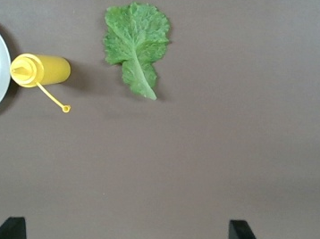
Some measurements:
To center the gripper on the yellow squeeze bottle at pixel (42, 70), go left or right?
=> Left.
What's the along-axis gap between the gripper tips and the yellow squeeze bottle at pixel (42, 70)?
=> 33.7 centimeters.
